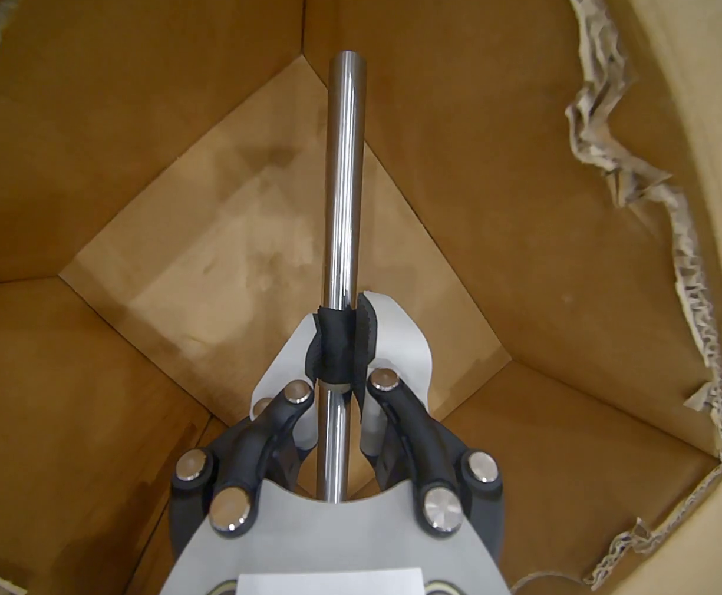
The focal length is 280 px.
is the camera less than 6 centimeters away from the box @ [128, 138]
no
What's the as-the-crow-flies distance from the polished metal rod @ [343, 168] to the box @ [128, 138], in cm? Reply in plain English.
Estimated: 11.2 centimeters.
What's the camera depth reading for the polished metal rod @ [343, 168], in cm? Reply in plain English.
I'd estimate 11.0 centimeters.
Compare the point at [381, 40] with the point at [151, 266]: which one is closer to the camera? Reply in plain English.
Closer: the point at [381, 40]
How far away from the viewer does the point at [320, 236] sit, in cm? Reply in plain English.
Its depth is about 20.8 centimeters.
From the camera's point of view, which is nearer: the point at [48, 362] or the point at [534, 346]? Reply in plain English.
Looks like the point at [48, 362].
